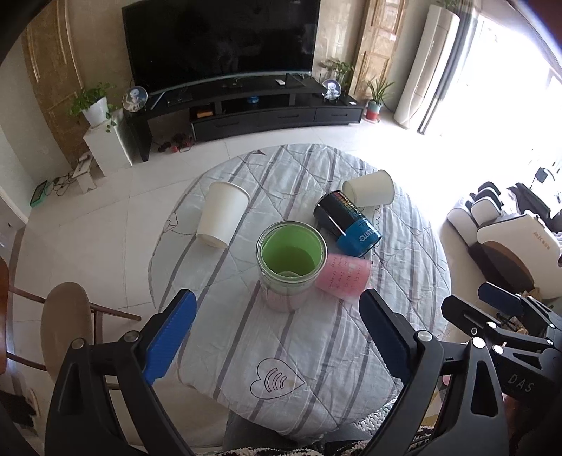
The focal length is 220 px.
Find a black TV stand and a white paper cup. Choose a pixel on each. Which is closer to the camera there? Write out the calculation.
Black TV stand: at (297, 103), depth ≈ 158.5 cm
White paper cup: at (227, 200), depth ≈ 31.7 cm
Depths: 31.7 < 158.5
Closer to the camera: white paper cup
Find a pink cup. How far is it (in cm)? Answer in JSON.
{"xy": [344, 276], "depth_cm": 27.6}
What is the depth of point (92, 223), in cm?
114.8
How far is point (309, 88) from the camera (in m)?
1.481
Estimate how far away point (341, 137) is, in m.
1.757
